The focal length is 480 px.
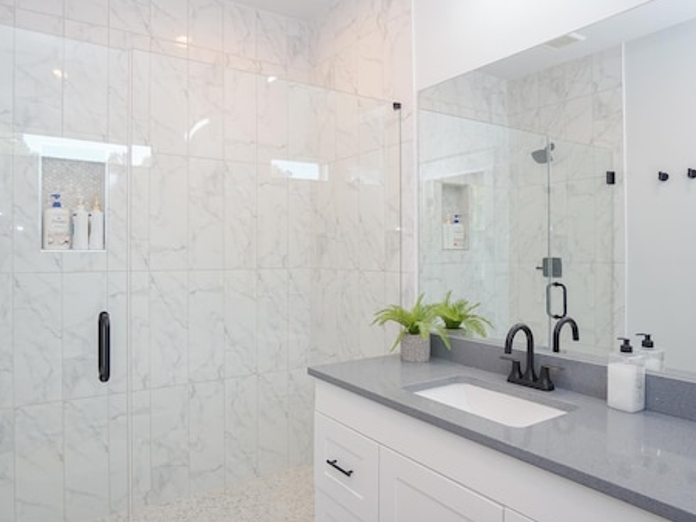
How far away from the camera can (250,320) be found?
239cm

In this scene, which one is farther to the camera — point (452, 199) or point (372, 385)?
point (452, 199)

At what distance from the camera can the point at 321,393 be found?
1777 mm

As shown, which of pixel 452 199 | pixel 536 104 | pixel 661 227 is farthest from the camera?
pixel 452 199

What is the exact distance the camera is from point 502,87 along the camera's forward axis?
1.85 meters

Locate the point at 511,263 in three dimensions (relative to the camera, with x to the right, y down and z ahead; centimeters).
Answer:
(62, 1, 189)

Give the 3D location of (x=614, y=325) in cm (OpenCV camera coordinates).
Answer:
(82, 20, 156)

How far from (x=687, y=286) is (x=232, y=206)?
1.76m

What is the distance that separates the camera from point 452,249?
212 centimetres

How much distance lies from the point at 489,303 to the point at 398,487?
845 millimetres

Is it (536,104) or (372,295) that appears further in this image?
(372,295)

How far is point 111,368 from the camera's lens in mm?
2040

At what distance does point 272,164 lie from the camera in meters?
2.40

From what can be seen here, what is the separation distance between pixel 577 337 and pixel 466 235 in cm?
61

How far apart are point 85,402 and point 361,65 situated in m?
2.11

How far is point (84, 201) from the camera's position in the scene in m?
1.99

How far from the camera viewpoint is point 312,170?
2.50 m

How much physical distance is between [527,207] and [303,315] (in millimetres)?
1257

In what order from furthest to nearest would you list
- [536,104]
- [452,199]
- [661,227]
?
[452,199], [536,104], [661,227]

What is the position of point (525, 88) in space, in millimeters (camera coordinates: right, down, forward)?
(640, -629, 1785)

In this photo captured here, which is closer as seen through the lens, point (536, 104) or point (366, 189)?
point (536, 104)

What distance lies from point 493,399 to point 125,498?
1.67 m

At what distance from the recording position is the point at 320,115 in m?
2.46
